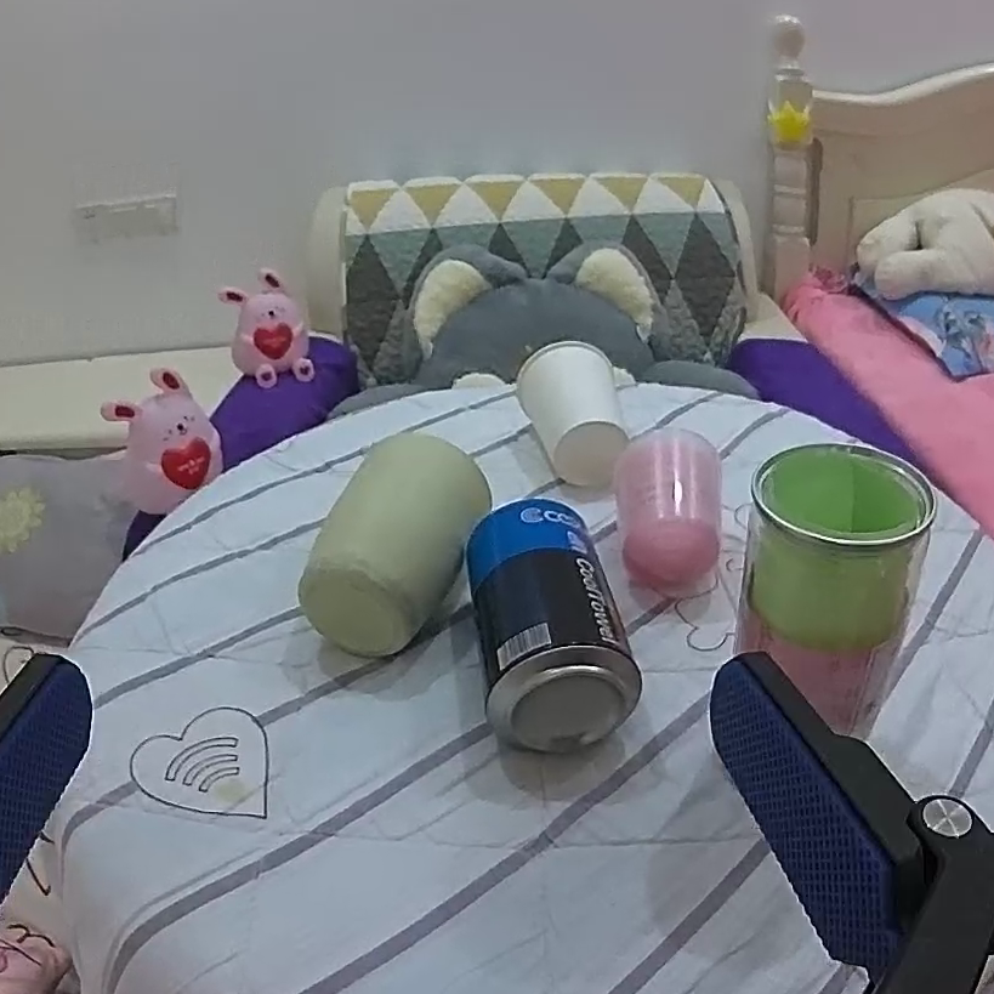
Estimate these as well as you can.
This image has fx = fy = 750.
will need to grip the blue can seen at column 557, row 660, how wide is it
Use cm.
5.9 cm
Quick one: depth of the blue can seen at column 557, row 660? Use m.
0.273 m
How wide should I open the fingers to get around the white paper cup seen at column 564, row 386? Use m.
0.059 m
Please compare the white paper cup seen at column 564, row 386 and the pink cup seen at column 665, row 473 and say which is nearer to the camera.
The pink cup
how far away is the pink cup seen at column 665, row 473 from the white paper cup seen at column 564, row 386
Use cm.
12.7 cm
